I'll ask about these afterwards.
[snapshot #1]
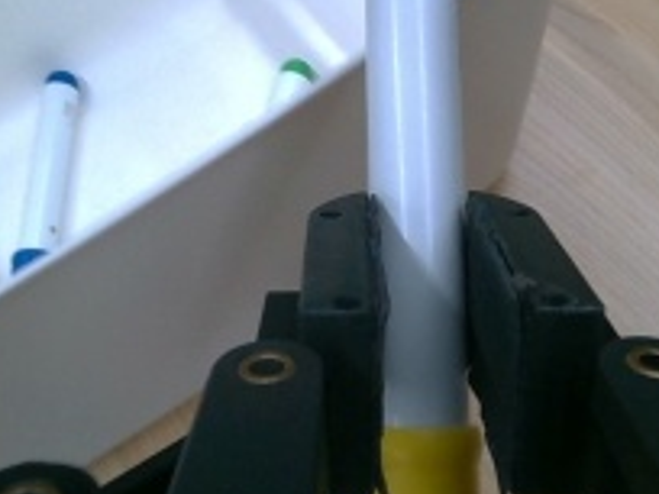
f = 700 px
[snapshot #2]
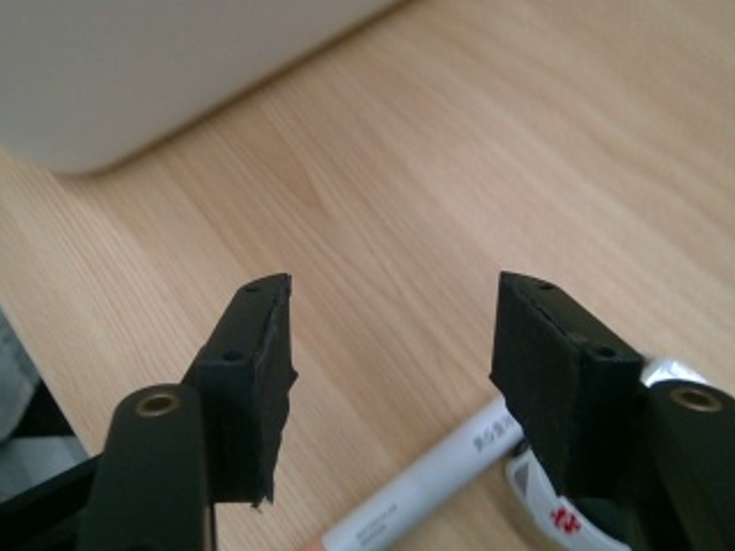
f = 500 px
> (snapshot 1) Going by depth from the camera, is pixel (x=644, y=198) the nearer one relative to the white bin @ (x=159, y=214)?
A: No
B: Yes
A
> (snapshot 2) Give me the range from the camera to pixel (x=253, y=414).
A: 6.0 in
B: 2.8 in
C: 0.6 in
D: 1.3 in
B
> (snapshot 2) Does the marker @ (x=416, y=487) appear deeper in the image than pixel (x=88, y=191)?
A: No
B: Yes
A
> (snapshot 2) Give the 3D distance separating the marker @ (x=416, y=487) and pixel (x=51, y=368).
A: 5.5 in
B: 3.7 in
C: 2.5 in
A
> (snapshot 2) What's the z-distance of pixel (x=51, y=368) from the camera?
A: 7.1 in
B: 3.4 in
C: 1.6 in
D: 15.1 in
A
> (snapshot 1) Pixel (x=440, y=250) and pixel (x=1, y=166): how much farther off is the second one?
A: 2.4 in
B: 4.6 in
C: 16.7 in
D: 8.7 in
D
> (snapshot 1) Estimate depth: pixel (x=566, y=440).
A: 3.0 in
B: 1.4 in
A
